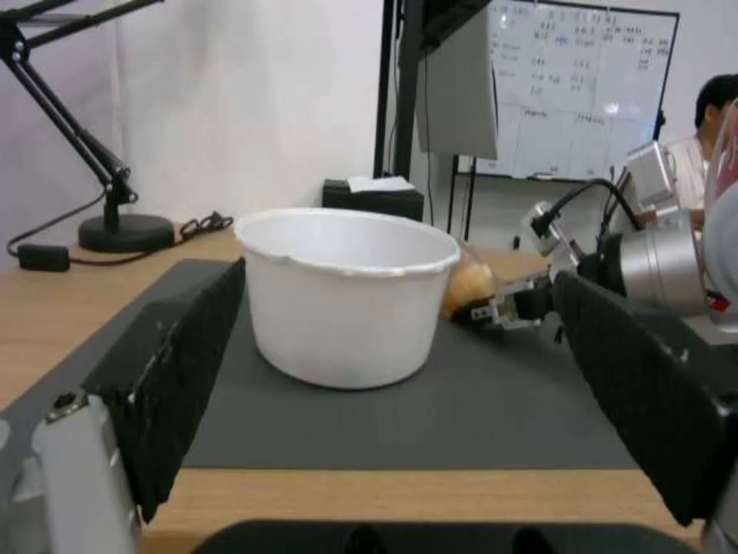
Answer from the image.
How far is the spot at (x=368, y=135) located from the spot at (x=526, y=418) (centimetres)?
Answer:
Around 61.4 cm, point to point.
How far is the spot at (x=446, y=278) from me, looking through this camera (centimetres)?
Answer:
Roughly 34.1 cm.
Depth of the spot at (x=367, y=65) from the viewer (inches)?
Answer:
Approximately 31.3 in.
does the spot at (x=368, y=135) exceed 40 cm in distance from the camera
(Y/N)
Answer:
Y
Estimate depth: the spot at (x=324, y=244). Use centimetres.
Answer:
Looks like 48.4 cm.
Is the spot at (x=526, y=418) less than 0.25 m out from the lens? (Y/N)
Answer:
N
